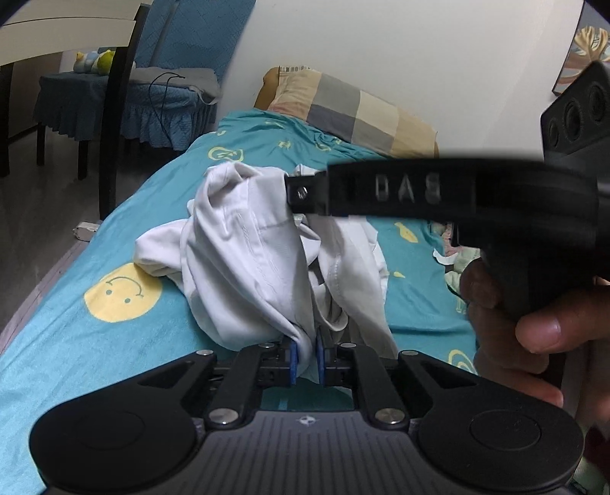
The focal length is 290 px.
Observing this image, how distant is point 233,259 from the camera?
0.459 feet

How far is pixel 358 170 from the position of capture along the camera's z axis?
0.095 meters

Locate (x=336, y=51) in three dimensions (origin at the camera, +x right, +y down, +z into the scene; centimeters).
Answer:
(13.3, -100.6, 105.6)

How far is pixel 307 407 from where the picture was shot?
205mm

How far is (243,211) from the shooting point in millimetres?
146

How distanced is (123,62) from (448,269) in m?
0.993

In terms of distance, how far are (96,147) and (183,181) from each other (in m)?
1.240

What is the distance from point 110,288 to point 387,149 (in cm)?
105.0

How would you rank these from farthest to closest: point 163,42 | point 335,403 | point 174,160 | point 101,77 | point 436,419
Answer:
point 163,42 > point 101,77 > point 174,160 > point 335,403 > point 436,419

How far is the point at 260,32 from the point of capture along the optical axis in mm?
1009

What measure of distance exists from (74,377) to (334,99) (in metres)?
1.142

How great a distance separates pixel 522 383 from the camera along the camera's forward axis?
0.096 m

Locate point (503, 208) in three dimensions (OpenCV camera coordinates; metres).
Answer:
(0.057, -0.017, 0.067)

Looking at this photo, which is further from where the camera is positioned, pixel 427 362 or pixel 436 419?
pixel 427 362

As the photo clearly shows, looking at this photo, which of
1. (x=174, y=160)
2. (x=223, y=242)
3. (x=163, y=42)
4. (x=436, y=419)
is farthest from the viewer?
(x=163, y=42)

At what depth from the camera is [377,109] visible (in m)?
1.017

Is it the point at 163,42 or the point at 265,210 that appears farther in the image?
the point at 163,42

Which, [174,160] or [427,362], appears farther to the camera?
[174,160]

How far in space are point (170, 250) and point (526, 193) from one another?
0.776 ft

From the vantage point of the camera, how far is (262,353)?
0.102m

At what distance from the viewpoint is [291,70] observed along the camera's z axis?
0.992 m

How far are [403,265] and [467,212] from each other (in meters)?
0.400

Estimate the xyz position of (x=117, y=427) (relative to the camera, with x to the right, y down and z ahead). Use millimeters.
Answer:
(-44, 37, 47)
